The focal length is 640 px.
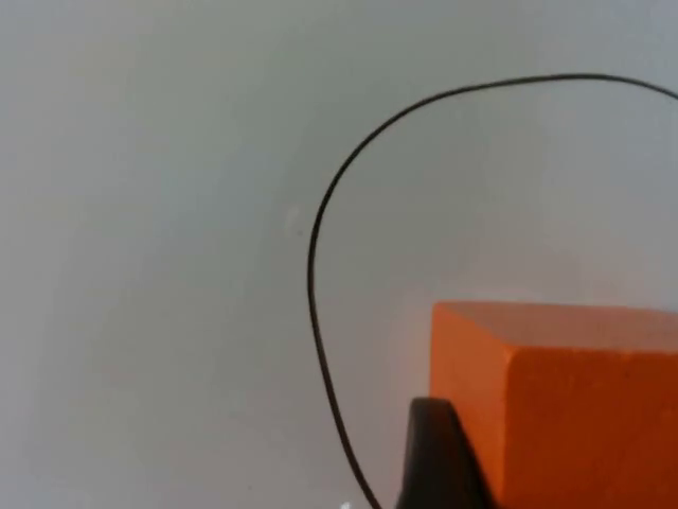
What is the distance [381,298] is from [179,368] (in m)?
0.046

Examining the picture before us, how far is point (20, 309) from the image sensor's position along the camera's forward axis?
0.136 meters

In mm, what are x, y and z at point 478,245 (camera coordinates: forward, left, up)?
(138, -30, 6)

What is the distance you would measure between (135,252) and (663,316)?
109 millimetres

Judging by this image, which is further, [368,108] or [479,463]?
[368,108]

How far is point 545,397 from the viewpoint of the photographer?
87mm

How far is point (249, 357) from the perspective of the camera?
0.138m

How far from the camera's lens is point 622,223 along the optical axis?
138 mm

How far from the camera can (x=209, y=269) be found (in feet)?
0.448

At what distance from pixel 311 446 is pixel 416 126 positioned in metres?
0.072

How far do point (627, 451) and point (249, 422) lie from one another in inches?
3.06

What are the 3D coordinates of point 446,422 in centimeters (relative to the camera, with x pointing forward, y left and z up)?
(10.3, -1.7, -2.4)

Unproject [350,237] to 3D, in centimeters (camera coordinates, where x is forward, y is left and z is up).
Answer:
(13.7, -0.3, 0.8)

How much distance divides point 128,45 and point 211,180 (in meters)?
0.032

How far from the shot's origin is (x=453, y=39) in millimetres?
136

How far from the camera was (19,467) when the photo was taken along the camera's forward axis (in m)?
0.138

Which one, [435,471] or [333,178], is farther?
[333,178]

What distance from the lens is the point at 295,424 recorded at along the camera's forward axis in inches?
5.47

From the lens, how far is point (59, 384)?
0.137 metres

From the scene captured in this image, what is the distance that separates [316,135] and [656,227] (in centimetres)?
7.5
